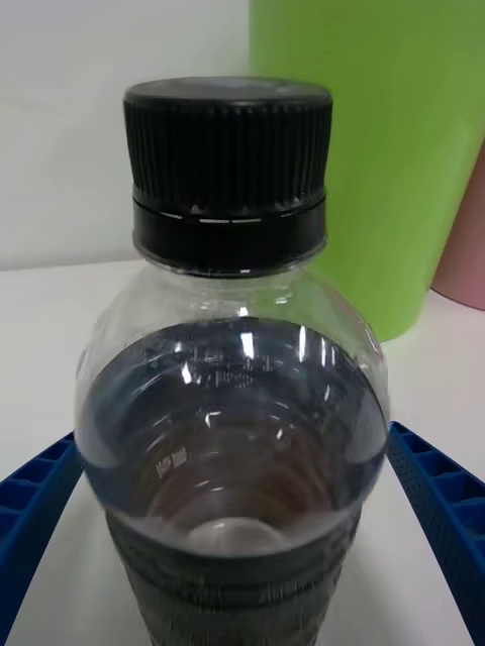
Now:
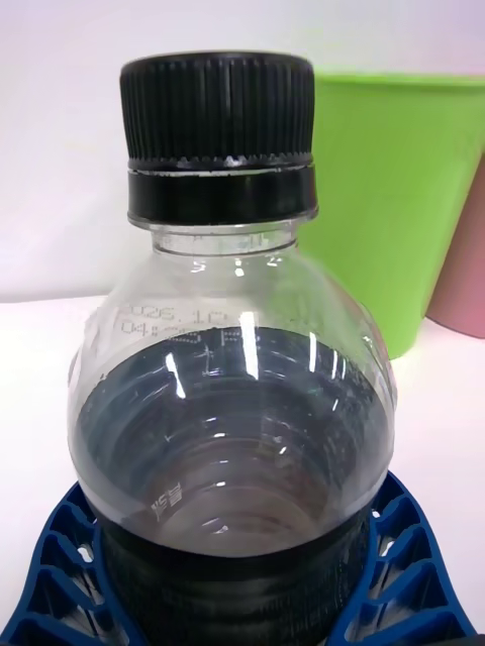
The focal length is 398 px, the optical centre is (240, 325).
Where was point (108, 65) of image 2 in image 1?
out of view
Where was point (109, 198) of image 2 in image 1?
[46, 138]
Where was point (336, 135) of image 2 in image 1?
[316, 19]
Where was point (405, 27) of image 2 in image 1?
out of view
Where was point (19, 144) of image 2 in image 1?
out of view
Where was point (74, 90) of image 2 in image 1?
out of view
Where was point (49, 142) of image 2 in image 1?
out of view
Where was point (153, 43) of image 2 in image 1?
out of view
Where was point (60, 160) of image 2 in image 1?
out of view
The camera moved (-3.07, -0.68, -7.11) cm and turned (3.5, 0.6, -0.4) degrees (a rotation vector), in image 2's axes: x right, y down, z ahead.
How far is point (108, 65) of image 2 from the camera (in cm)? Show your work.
In image 1: out of view, so can't triangulate
Estimated depth: about 35.1 cm
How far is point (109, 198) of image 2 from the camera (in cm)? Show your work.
In image 1: (46, 138)
Lens distortion: small
Without the rotation = (46, 138) rotated by (-3.5, -0.6, 0.4) degrees = (47, 165)
Disparity in x = 47 - 109 = -62 px
Pixels from centre = 47 - 240 = -193 px
Depth = (focal length * move right - pixels from centre * move ahead) / disparity = (398 * (-3.07) - (-193) * (-7.11)) / (-62) = (-1221.86 - 1372.23) / (-62) = -2594.09 / (-62) = 41.8 cm
